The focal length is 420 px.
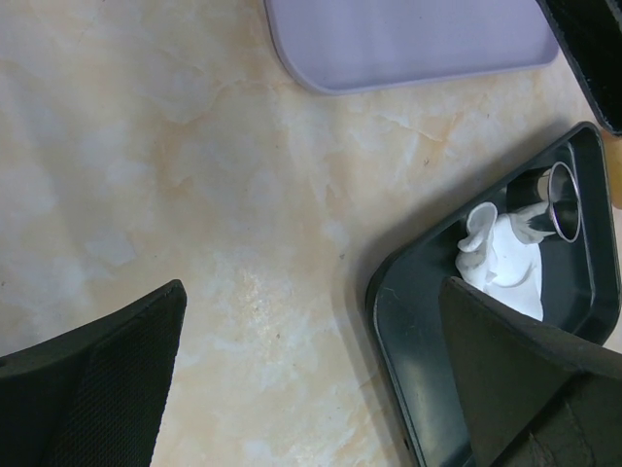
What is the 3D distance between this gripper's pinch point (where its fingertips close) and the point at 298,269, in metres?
0.10

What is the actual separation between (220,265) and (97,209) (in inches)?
2.56

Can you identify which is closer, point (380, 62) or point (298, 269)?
point (298, 269)

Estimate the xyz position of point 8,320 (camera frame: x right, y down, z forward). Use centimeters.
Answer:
(-12.4, 3.6, 17.2)

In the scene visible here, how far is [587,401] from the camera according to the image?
0.227 ft

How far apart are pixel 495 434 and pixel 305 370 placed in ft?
0.55

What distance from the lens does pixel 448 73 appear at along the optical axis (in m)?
0.31

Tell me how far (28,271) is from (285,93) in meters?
0.15

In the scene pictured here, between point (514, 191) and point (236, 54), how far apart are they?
0.26 m

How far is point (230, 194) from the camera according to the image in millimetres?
223

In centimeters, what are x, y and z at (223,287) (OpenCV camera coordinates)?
(-4.7, 2.9, 22.5)

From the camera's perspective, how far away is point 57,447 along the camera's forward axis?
7.3cm

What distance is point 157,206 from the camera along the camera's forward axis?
0.20 m

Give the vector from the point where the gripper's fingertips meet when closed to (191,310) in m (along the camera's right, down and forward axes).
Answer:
(-0.062, 0.020, 0.066)

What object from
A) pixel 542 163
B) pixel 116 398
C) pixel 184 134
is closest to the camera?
pixel 116 398

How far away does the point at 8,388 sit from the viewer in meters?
0.06

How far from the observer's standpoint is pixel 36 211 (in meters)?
0.17

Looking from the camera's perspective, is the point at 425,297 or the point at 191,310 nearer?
the point at 191,310

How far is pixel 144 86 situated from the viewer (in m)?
0.20

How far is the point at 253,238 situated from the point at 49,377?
0.539 ft

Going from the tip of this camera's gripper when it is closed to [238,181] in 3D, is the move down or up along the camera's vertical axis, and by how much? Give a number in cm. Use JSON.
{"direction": "up", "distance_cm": 4.7}

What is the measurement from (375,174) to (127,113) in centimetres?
15.6

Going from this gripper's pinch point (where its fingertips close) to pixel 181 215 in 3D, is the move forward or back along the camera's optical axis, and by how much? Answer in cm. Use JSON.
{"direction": "forward", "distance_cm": 6.0}

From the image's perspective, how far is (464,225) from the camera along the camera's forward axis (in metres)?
0.34

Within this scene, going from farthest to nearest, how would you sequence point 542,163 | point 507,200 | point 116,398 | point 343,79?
point 542,163 > point 507,200 > point 343,79 > point 116,398

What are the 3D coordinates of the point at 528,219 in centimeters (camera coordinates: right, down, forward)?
(18.3, -1.2, 35.0)

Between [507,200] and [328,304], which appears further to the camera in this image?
[507,200]
